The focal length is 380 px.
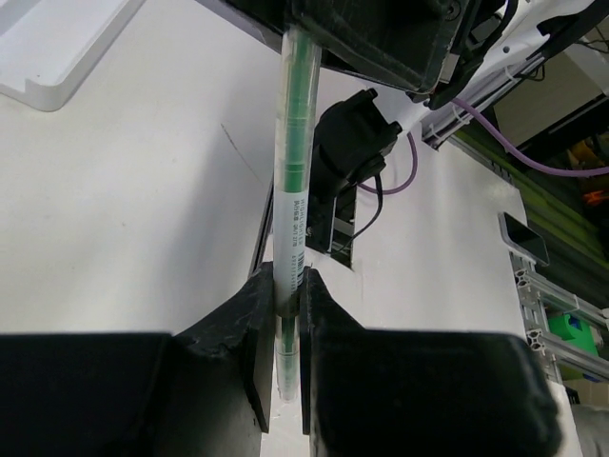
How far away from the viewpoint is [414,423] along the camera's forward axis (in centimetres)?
2.9

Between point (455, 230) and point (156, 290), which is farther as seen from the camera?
point (455, 230)

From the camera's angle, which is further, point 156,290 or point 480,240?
point 480,240

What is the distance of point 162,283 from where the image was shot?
358mm

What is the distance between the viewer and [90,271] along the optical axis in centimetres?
32.9

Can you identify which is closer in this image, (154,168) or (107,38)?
(154,168)

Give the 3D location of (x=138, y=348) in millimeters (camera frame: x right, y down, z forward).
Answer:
(-15, 10, 33)

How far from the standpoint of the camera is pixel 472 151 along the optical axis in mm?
838

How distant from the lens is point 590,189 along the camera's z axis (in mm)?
3705

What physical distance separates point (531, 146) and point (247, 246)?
10.888 ft

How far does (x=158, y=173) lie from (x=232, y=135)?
0.397 ft

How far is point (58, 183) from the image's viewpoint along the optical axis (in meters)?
0.35

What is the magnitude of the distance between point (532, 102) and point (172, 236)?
11.440ft

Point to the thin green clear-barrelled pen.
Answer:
(293, 171)

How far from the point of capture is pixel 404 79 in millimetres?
120

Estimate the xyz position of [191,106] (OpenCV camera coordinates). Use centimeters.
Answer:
(-14.3, -15.9, 47.2)

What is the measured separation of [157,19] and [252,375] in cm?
57.8

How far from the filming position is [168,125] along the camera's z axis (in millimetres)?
442
